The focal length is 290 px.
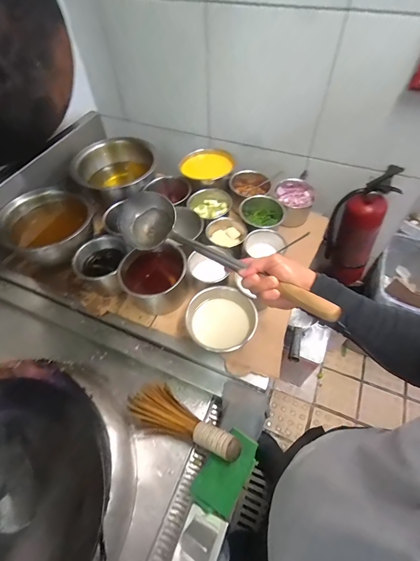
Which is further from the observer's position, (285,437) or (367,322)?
(285,437)

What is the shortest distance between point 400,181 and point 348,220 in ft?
0.681

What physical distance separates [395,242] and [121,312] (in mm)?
1090

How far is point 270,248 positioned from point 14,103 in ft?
2.546

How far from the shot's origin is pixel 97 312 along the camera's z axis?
0.803 meters

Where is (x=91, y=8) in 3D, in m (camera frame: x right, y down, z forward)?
(-0.405, -0.930, 0.978)

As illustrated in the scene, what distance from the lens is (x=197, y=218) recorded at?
85.5cm

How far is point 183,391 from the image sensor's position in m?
0.760

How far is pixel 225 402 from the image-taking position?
2.283 ft

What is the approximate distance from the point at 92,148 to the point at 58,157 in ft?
0.948

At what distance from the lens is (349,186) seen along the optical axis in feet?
3.464

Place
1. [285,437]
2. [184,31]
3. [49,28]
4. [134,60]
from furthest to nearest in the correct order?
1. [285,437]
2. [134,60]
3. [184,31]
4. [49,28]

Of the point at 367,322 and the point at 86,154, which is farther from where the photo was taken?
the point at 86,154

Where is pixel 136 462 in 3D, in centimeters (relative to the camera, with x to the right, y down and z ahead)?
(-17.3, 42.8, 67.5)

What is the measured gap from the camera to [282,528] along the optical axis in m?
0.402

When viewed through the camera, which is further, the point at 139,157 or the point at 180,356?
the point at 139,157

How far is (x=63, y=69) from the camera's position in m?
0.804

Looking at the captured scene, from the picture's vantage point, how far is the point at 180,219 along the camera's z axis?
825mm

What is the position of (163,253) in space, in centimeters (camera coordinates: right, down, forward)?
(-12.5, -7.3, 77.3)

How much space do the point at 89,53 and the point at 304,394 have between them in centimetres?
174.2

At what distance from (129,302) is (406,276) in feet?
4.005

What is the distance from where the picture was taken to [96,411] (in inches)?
25.46

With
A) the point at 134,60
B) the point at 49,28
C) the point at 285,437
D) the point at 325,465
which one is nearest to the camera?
the point at 325,465
